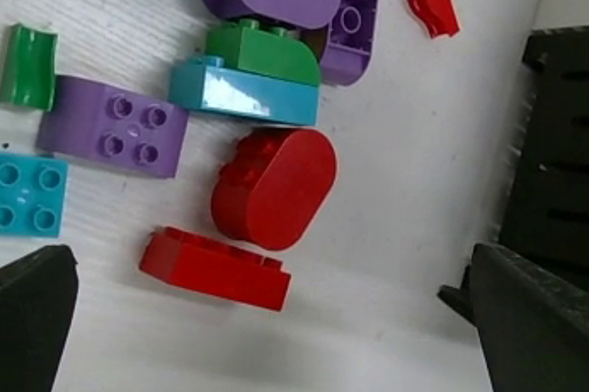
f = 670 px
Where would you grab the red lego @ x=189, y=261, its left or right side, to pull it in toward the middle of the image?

right

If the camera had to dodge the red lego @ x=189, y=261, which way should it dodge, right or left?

right

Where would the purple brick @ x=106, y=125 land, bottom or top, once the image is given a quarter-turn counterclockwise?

bottom

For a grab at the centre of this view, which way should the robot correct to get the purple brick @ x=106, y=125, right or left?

left

